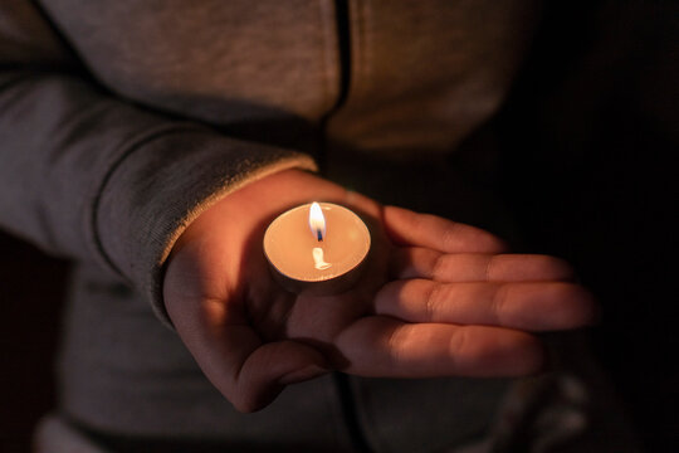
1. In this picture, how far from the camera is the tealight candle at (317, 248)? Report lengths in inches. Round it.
Approx. 9in
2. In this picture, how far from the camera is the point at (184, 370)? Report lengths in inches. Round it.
Approx. 10in
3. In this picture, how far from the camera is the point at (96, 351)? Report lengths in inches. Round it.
Approx. 10in
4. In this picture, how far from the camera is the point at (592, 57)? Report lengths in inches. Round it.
Approx. 11in
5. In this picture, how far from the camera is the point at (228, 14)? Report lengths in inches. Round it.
Approx. 9in
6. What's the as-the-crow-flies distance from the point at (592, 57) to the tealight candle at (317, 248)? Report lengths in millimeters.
Approx. 165mm
